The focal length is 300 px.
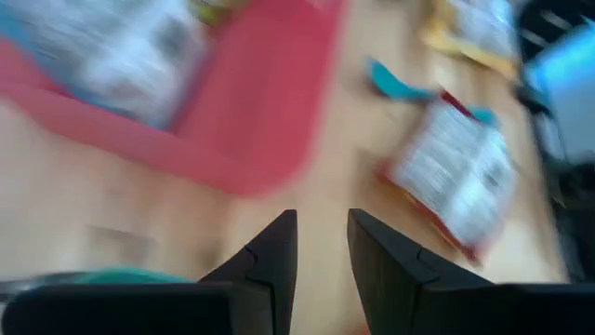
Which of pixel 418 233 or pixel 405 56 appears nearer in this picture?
pixel 418 233

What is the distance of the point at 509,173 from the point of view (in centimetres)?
26.2

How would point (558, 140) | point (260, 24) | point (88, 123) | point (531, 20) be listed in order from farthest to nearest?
1. point (531, 20)
2. point (558, 140)
3. point (260, 24)
4. point (88, 123)

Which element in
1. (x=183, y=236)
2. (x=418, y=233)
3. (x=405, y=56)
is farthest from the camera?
(x=405, y=56)

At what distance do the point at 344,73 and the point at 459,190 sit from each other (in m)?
0.15

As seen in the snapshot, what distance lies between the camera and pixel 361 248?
0.294 ft

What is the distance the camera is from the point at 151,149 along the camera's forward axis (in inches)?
7.25

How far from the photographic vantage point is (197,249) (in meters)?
0.20

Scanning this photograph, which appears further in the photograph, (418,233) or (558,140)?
(558,140)

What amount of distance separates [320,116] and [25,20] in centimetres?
19.9

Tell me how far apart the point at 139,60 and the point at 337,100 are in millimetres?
169

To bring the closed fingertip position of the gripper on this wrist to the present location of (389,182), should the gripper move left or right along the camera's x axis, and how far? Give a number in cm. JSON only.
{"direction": "right", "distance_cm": 6.2}

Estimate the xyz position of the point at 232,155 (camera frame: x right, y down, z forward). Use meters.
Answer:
(-0.051, -0.011, 0.229)

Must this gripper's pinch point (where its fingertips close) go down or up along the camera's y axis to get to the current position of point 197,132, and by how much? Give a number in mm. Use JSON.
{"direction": "up", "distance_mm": 47}

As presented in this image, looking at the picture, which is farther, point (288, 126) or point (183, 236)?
point (288, 126)

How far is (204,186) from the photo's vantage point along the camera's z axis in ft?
0.70

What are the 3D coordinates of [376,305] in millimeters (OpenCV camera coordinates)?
(20, 36, 79)

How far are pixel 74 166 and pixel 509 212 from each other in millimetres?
372

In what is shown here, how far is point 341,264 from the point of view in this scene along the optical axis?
0.22 metres

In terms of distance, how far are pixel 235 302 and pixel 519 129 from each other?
42.6 centimetres

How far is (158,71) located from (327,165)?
142mm

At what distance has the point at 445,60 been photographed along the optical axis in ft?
1.20

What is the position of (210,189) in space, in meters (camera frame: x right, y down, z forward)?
(-0.063, 0.014, 0.215)

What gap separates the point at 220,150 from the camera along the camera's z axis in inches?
8.97

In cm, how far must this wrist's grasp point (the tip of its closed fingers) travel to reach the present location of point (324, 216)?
12.6

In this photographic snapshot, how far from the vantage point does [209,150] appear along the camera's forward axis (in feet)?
0.74

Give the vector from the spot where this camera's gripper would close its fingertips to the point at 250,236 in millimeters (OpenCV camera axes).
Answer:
(-44, 27, 101)
